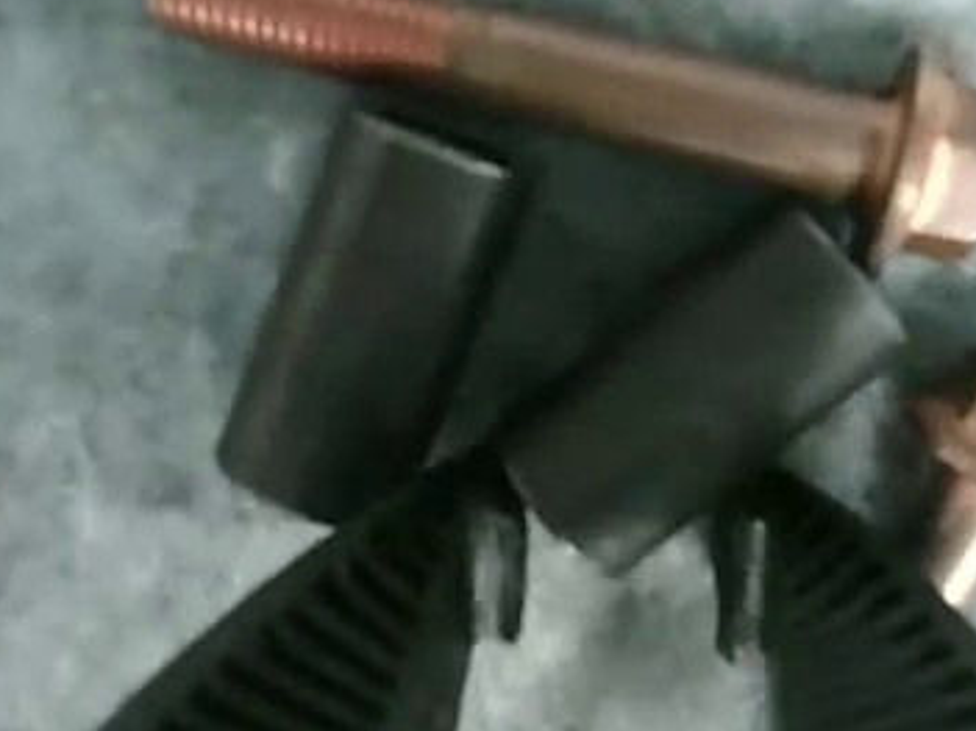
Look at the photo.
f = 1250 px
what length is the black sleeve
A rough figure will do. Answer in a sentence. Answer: The maximum extent of the black sleeve is roughly 4 centimetres.
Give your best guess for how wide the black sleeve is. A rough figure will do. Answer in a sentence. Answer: A grasp on the black sleeve requires a jaw opening of about 2 centimetres.
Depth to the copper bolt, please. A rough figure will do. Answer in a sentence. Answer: The distance between the camera and the copper bolt comes out to 12 centimetres.
